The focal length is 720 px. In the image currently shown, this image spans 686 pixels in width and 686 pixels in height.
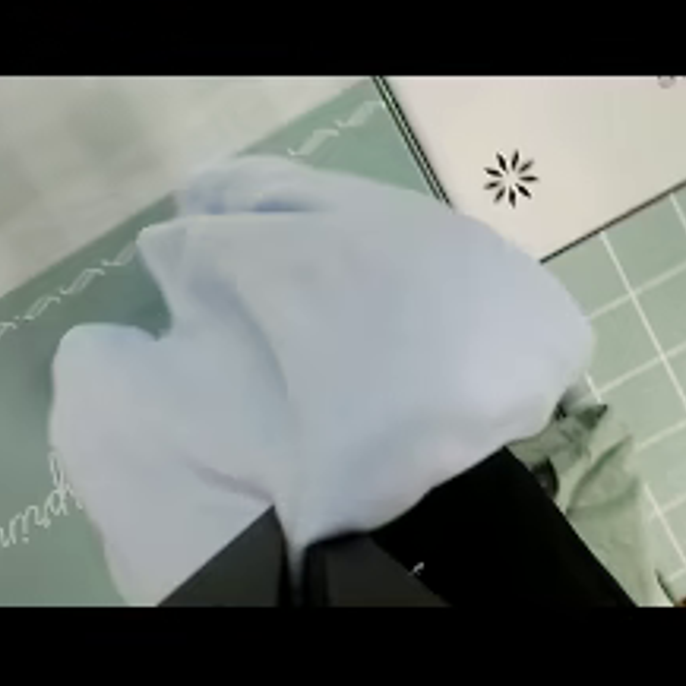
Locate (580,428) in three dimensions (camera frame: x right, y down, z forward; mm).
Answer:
(171, 62, 535)

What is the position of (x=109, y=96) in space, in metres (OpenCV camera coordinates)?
(-0.157, -0.165, 0.485)

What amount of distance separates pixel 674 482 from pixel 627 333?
0.378ft

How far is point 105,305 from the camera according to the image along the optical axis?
19.19 inches

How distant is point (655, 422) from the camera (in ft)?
1.768

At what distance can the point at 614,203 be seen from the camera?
1.727 ft

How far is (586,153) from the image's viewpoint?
522 mm

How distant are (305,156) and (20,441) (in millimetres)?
278

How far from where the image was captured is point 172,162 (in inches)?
19.22

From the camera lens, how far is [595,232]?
1.735ft

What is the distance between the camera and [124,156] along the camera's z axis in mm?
486

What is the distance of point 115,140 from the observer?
48.5 cm

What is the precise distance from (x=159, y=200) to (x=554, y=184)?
0.895 feet

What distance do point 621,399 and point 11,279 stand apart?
437 mm

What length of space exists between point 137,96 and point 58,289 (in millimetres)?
140

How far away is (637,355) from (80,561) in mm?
425

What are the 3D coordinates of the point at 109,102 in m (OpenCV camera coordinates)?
(-0.157, -0.161, 0.485)

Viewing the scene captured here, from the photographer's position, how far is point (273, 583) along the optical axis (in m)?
0.141
